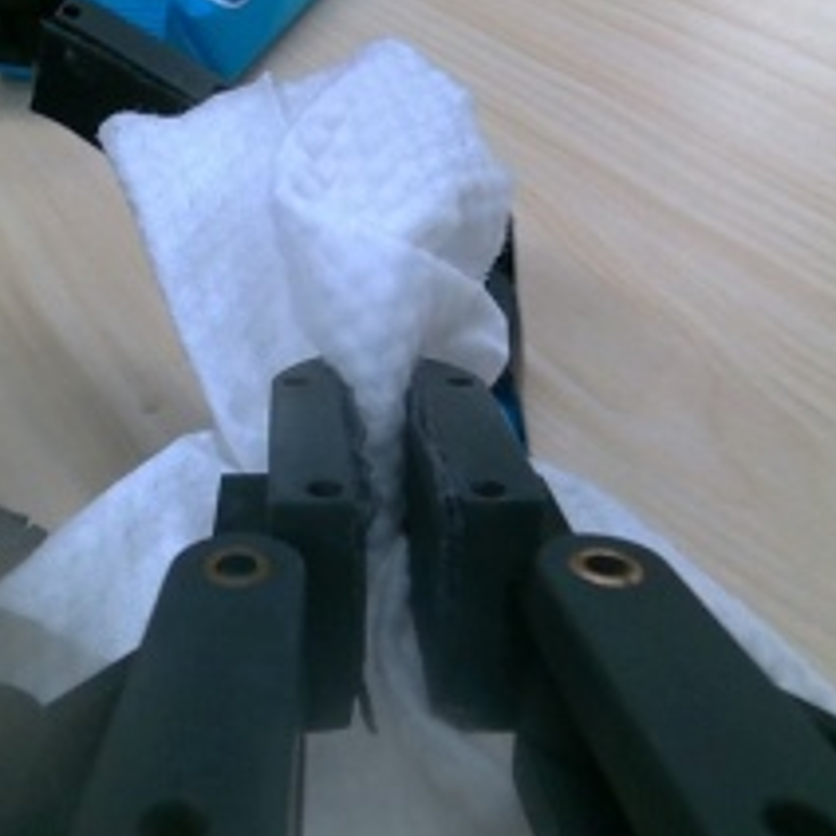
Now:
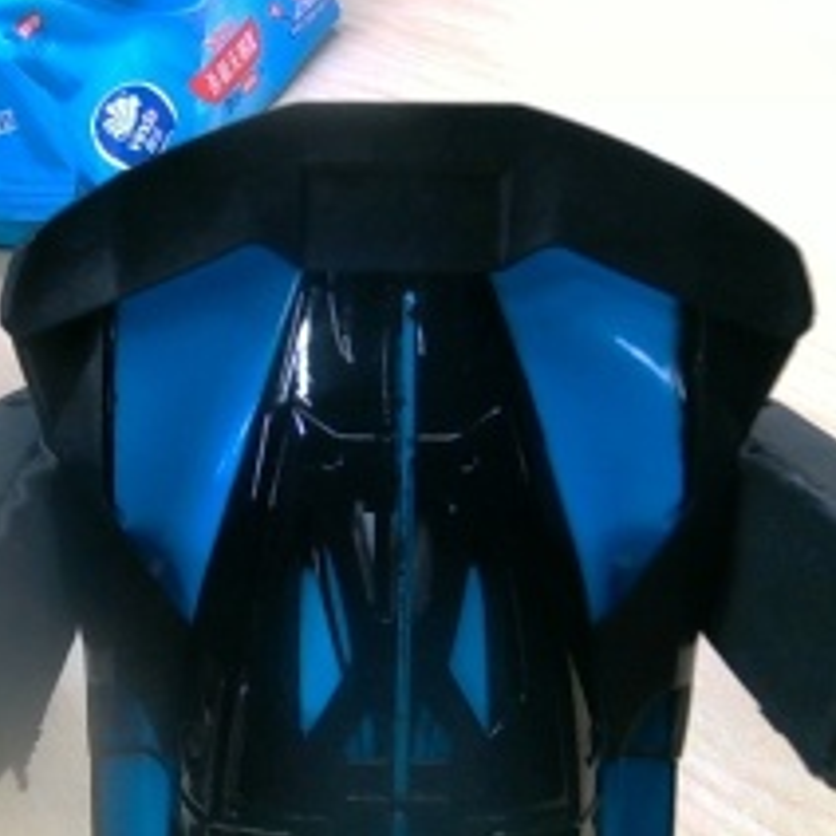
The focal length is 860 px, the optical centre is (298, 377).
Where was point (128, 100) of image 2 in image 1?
out of view
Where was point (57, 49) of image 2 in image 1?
out of view
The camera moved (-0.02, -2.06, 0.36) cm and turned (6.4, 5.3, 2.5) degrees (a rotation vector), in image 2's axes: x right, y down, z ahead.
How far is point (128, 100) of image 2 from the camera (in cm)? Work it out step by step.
Match in image 1: out of view, so can't triangulate
Depth ≈ 29.5 cm
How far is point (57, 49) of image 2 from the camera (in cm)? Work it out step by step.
Match in image 1: out of view, so can't triangulate
Depth ≈ 28.4 cm
